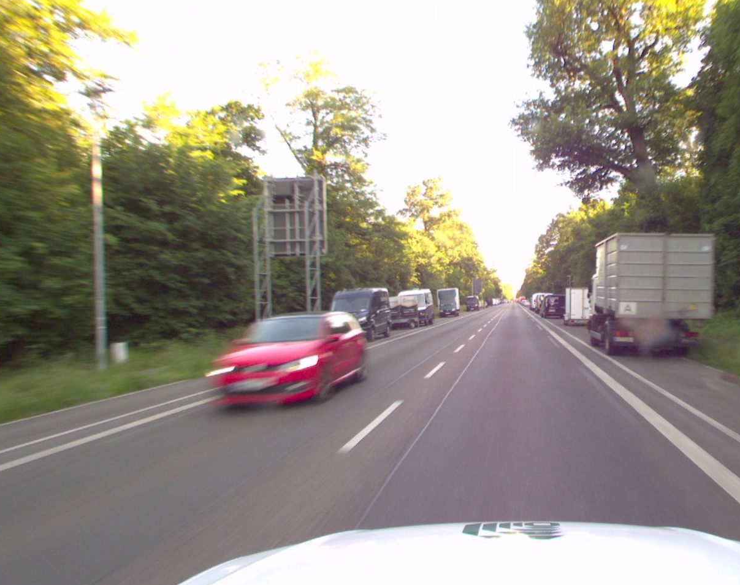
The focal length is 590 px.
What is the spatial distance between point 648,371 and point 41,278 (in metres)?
17.2

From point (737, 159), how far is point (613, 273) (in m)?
11.7

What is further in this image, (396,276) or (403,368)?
(396,276)

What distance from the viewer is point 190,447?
290 inches

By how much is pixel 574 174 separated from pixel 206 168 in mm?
22796

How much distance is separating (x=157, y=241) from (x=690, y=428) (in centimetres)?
2208

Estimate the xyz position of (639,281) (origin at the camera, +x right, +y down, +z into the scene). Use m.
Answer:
(6.53, -0.28, 13.37)

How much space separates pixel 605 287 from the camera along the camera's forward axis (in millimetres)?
15637

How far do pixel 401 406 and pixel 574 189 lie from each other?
105ft

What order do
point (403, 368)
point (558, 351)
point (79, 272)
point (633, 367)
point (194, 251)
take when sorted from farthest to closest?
point (194, 251)
point (79, 272)
point (558, 351)
point (403, 368)
point (633, 367)

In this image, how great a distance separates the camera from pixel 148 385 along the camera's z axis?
14.8 m

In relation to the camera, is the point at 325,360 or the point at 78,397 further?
the point at 78,397

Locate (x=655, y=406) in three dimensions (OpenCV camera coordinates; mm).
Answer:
(4150, 1642, 7959)

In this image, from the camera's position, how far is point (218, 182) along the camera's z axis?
2647cm

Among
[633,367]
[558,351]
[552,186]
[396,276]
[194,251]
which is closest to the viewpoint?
[633,367]

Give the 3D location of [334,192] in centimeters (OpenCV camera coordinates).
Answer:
(-258, -896, 5588)

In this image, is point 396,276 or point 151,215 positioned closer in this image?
point 151,215

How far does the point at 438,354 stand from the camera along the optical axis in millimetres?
17673

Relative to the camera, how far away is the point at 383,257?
6108cm

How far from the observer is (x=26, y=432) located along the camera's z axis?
983 cm

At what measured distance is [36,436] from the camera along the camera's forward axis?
9.20m

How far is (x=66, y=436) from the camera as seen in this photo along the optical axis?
9042 mm

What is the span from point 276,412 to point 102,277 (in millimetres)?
13651
